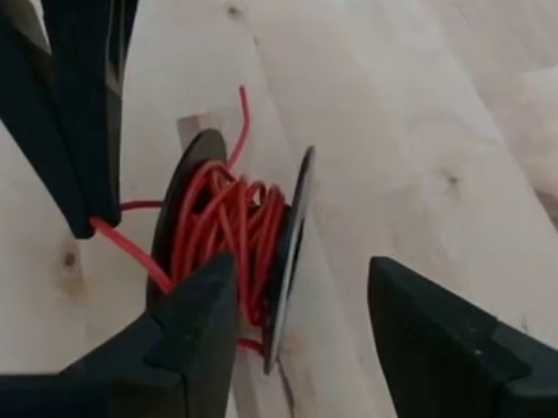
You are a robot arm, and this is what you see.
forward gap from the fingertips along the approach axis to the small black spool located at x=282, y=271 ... 3.2 cm
